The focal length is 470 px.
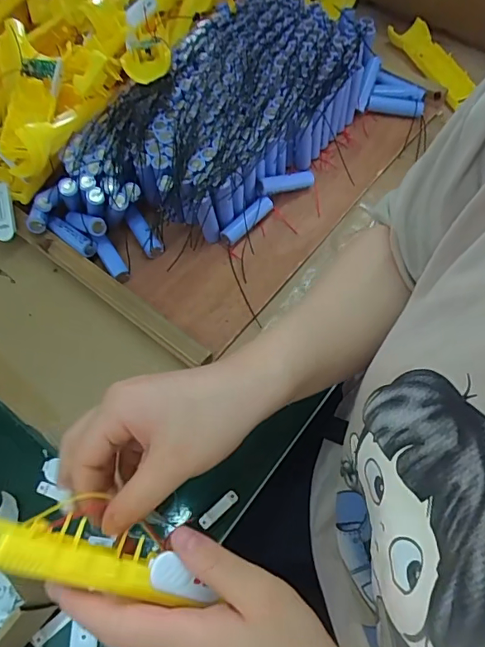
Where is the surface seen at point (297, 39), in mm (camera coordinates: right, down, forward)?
(65, -337, 567)

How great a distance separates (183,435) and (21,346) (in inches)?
10.86

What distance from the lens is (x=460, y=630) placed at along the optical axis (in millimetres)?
199

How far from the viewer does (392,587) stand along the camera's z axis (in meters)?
0.247

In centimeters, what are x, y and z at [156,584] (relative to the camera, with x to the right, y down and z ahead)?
(-4.5, 13.7, 24.7)

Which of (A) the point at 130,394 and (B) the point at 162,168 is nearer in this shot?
(A) the point at 130,394

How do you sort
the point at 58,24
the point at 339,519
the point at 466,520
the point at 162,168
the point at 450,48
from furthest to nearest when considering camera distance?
the point at 450,48
the point at 58,24
the point at 162,168
the point at 339,519
the point at 466,520

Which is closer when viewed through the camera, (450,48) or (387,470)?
(387,470)

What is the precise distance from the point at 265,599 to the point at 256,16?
62.1cm

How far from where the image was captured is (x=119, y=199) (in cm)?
45.9

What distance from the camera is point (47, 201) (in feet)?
1.571

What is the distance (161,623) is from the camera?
23.0 centimetres

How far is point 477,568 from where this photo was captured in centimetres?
19.3

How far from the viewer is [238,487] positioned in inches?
15.83

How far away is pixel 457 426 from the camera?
0.732 ft

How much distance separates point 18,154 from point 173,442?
34.7 cm

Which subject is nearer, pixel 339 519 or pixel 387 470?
pixel 387 470

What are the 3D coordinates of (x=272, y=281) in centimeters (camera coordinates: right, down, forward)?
(3.1, -4.3, 49.0)

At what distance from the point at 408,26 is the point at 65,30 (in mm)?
474

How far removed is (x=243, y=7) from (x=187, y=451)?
1.876ft

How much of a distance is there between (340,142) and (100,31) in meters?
0.308

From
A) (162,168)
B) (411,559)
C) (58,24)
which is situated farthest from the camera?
(58,24)

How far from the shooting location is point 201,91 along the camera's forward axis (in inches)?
20.38
